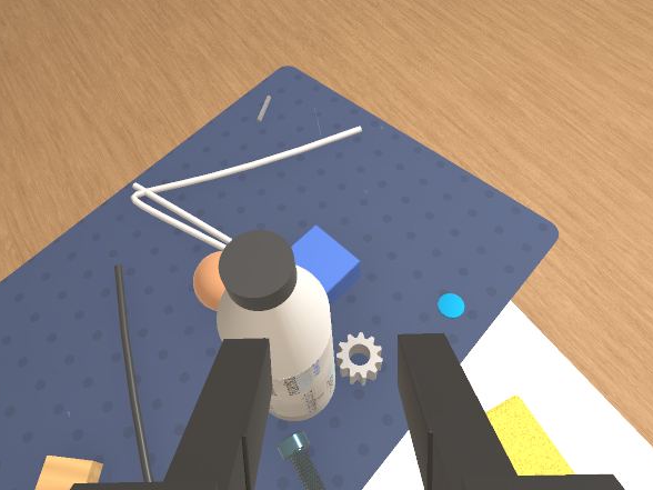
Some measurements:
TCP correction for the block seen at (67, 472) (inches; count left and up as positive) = [6.1, -6.3]
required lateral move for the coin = right
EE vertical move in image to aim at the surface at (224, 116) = up
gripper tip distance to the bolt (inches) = 8.6
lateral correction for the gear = right
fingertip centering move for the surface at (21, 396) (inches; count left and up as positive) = [8.2, -5.4]
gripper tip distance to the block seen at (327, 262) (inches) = 9.5
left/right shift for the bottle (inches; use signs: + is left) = 0.8
